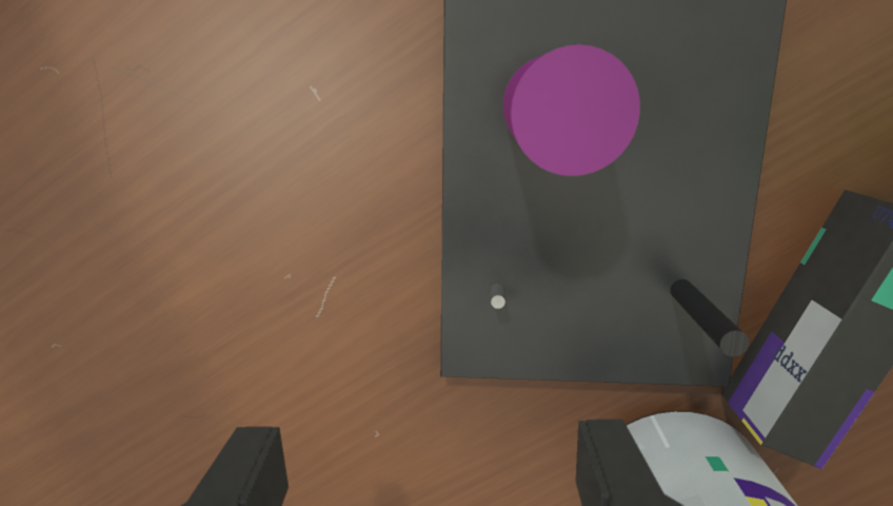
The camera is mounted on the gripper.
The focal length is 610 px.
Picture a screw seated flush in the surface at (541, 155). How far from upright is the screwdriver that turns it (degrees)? 0
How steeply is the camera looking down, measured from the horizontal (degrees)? 74
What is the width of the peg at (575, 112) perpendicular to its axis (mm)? 33
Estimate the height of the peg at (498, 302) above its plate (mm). 13
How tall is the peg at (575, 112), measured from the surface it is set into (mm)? 55
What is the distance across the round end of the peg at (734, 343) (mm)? 8
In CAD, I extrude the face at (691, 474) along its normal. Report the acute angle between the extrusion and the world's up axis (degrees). 90
